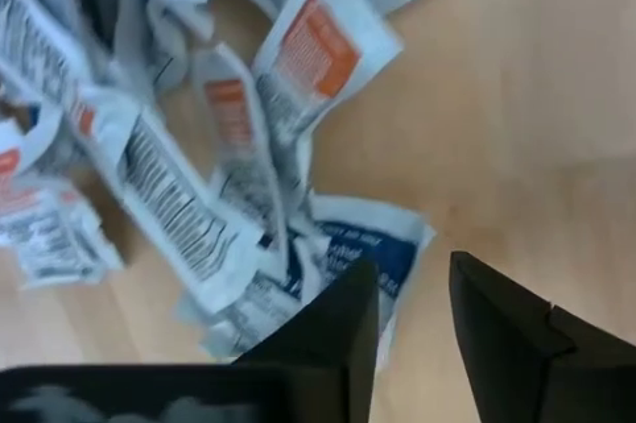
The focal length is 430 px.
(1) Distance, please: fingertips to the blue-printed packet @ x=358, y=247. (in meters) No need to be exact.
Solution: I'd put it at 0.02 meters.
